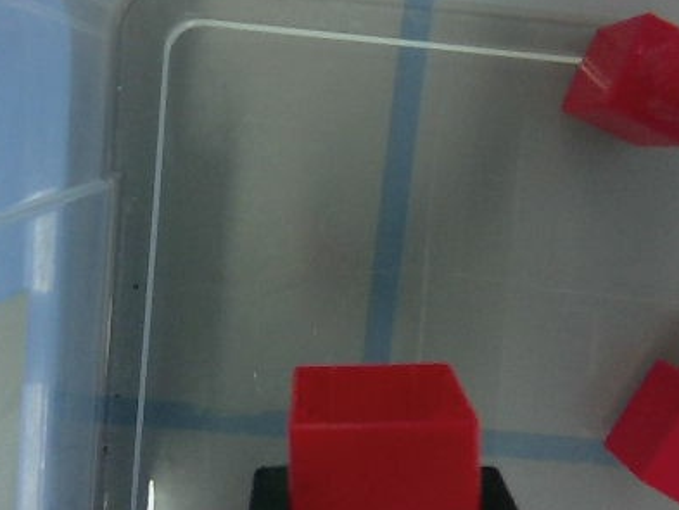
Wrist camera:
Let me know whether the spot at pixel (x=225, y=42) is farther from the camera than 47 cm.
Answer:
No.
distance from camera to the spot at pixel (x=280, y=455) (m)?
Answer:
About 0.291 m.
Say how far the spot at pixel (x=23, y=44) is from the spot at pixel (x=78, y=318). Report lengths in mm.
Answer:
About 95 mm.
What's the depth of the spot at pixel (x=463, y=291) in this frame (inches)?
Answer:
About 11.3 in.
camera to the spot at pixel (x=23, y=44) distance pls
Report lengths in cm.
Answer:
About 19.3 cm.
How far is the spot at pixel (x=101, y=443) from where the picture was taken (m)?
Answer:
About 0.286 m.
